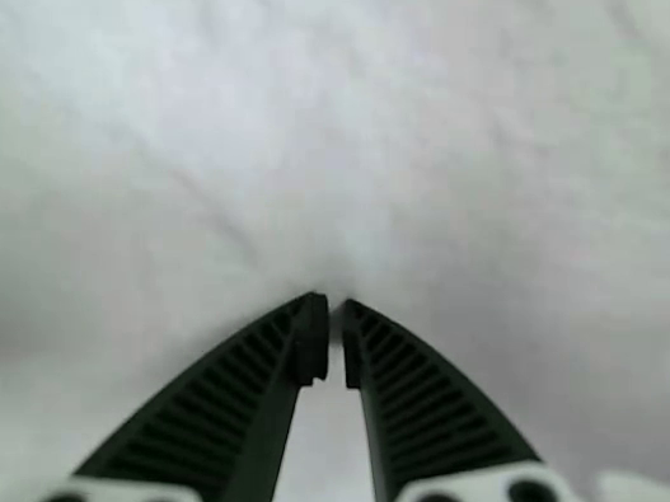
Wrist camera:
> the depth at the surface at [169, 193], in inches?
5.7 inches
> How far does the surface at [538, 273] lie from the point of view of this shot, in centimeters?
15.8 centimeters
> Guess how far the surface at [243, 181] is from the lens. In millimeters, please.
144 millimeters
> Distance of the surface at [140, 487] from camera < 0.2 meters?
Yes
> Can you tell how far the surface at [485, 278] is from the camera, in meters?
0.158 meters
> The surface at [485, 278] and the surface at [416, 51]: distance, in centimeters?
6.4 centimeters
